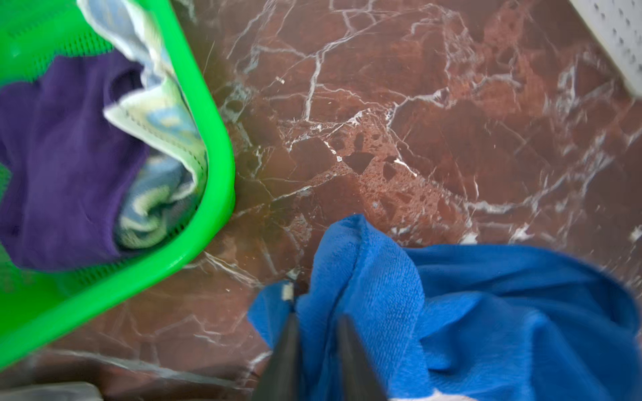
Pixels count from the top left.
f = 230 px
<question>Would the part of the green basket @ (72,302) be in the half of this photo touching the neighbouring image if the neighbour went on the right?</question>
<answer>no</answer>
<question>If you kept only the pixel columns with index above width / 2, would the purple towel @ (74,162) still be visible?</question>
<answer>no</answer>
